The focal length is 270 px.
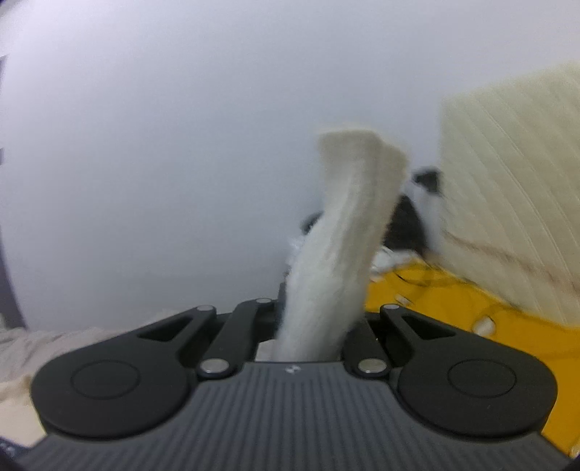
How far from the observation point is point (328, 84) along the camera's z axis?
1.04 meters

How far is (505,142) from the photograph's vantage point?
363mm

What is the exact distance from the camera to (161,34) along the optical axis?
84.5cm

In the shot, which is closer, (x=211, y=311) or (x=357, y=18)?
(x=211, y=311)

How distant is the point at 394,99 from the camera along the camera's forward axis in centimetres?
107.1

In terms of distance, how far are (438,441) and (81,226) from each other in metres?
1.31

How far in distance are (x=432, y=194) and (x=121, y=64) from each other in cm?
140.7

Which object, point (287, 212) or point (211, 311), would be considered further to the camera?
point (287, 212)

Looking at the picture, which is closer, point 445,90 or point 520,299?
point 520,299

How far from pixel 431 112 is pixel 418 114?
92 mm

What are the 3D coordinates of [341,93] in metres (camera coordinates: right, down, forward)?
(0.194, -0.586, 1.057)

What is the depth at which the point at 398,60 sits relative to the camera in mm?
959

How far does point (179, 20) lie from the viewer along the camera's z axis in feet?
2.78

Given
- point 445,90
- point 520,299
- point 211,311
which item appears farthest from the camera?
point 445,90

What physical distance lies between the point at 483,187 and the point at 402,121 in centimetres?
77.1

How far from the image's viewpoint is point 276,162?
1.06 m

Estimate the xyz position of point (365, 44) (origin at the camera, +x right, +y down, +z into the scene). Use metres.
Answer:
(0.320, -0.855, 1.012)

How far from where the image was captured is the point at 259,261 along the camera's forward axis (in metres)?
1.10

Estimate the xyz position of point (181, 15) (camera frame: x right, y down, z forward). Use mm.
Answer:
(-513, -954, 840)

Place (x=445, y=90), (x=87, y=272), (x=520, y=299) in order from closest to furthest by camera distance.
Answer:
1. (x=520, y=299)
2. (x=445, y=90)
3. (x=87, y=272)

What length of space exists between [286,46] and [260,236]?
82.4cm

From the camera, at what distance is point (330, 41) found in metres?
0.99

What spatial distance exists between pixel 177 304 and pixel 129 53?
113.6 centimetres
